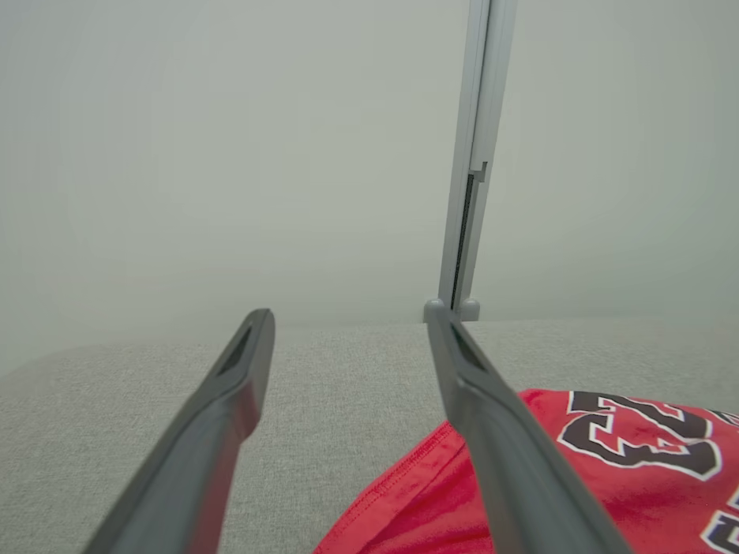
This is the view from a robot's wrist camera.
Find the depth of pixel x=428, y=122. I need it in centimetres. 64.8
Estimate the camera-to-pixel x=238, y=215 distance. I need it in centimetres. 67.3
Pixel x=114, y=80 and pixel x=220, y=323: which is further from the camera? pixel x=220, y=323
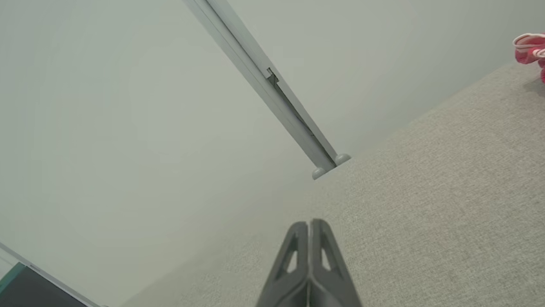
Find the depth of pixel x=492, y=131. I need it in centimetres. 29.2
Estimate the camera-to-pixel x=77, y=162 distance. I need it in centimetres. 89.7
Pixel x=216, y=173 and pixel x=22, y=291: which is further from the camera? pixel x=22, y=291
